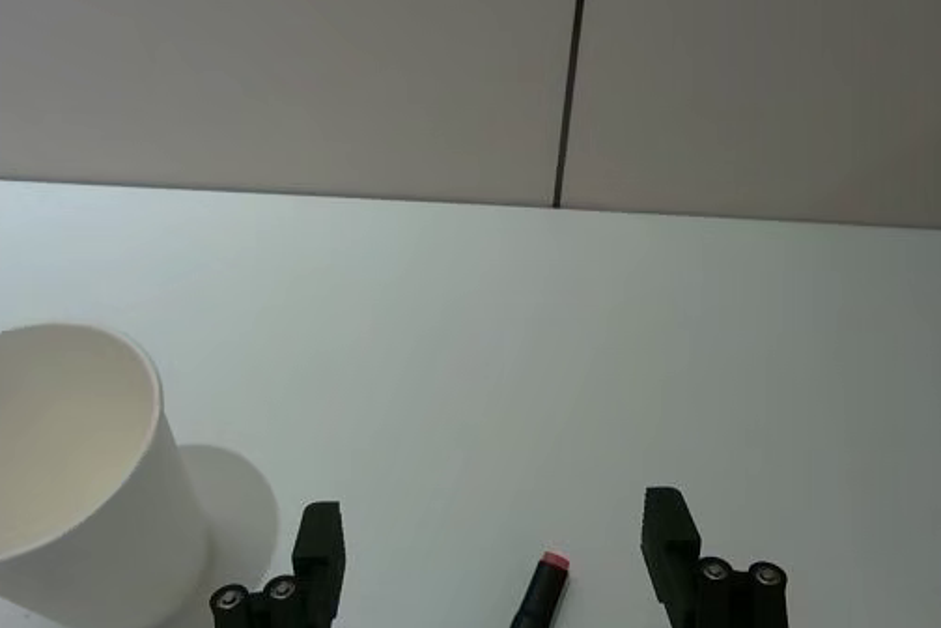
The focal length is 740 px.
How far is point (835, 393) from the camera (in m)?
0.387
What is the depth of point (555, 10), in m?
0.369
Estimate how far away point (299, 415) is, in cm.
37.3
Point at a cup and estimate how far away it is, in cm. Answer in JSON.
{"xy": [38, 483], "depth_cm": 28.7}
